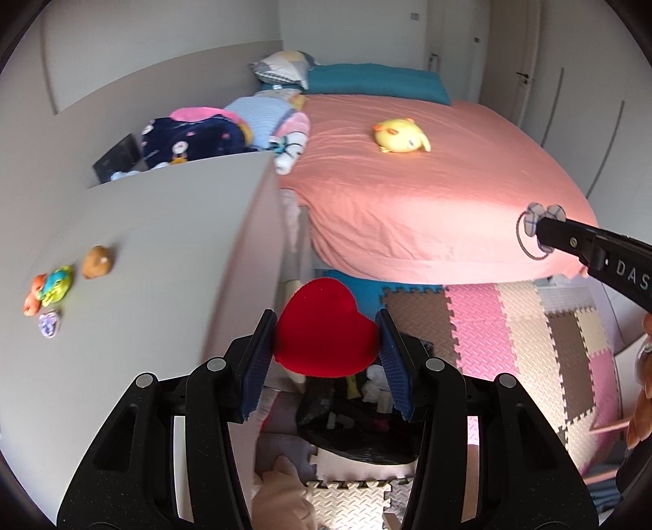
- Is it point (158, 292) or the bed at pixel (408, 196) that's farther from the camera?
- the bed at pixel (408, 196)
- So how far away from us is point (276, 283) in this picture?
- 39.9 cm
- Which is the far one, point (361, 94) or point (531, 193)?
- point (361, 94)
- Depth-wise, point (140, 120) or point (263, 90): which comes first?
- point (140, 120)
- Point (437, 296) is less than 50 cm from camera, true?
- no
